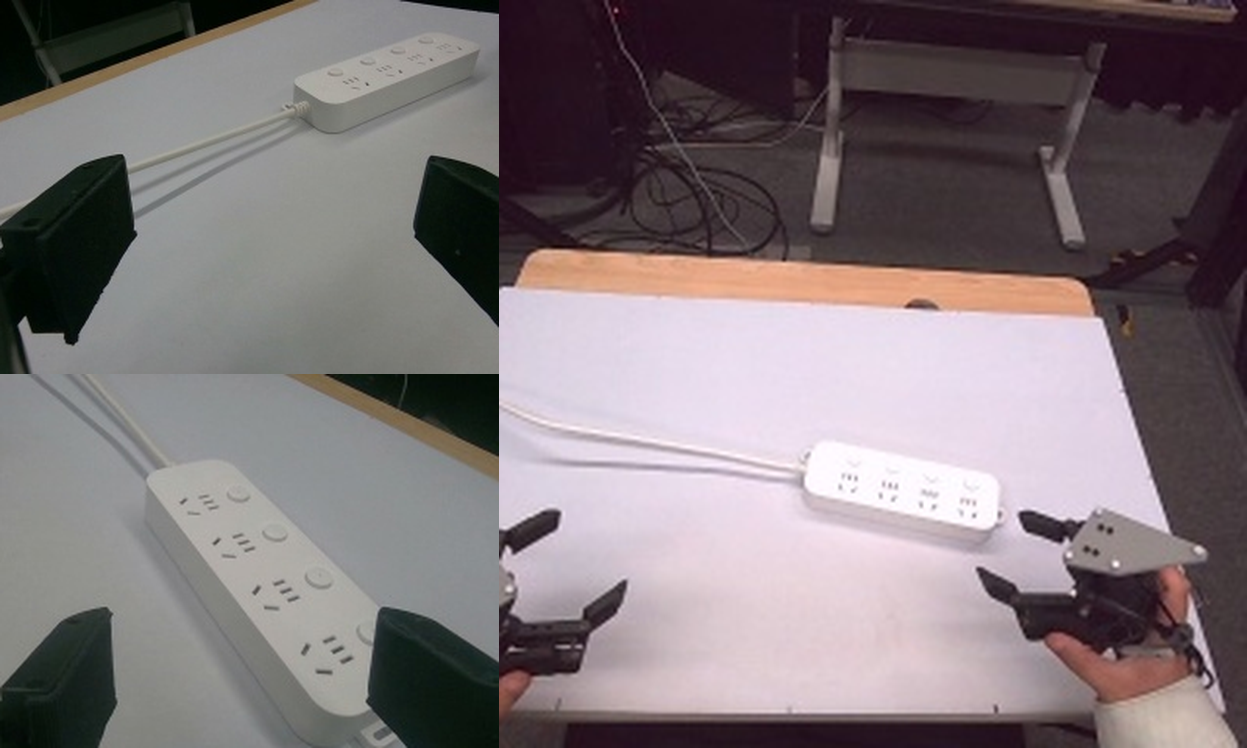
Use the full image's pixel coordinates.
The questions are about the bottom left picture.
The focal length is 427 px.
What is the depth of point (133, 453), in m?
0.362
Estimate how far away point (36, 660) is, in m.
0.075
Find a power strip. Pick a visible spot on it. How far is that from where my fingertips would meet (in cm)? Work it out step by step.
Where the fingertips would meet: pixel (228, 633), depth ≈ 11.2 cm
Power strip: pixel (271, 588), depth ≈ 22.4 cm
Ahead = object depth − fingertip depth = 22.4 − 11.2 = 11.2 cm
Right of the fingertips ≈ 3.1 cm
Down from the fingertips ≈ -1.7 cm
Total distance = √(ahead² + right² + down²) = √(11.2² + 3.1² + (-1.7)²) = 11.7 cm
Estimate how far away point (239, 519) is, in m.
0.261
